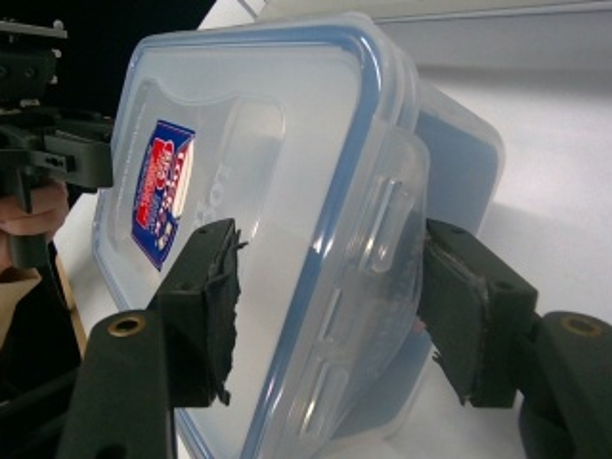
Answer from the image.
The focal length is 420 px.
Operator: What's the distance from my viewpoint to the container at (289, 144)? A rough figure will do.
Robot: About 10 centimetres
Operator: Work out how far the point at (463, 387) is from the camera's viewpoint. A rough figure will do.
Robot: About 8 centimetres
